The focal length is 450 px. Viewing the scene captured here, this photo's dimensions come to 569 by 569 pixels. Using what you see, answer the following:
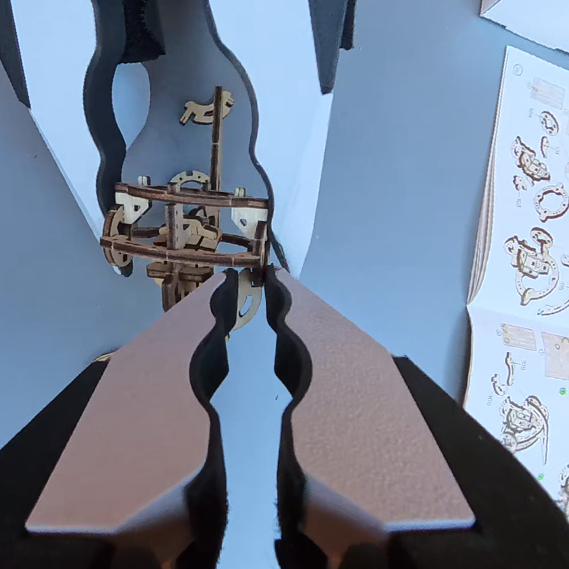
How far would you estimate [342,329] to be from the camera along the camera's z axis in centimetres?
10.5

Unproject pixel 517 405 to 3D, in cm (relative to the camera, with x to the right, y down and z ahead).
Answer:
(12.9, 6.8, 25.5)

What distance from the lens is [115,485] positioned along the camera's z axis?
66mm

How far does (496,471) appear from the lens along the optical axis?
72 mm

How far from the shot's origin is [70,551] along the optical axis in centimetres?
5.7

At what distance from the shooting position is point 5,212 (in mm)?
182

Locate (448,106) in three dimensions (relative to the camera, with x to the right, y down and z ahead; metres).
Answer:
(0.089, -0.097, 0.261)

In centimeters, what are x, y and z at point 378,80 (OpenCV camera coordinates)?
(4.8, -10.6, 24.7)

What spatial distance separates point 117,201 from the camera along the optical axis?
0.495ft

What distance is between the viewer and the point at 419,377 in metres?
0.091

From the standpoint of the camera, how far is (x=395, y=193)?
247 millimetres

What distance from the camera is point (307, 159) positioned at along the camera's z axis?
13.7 centimetres
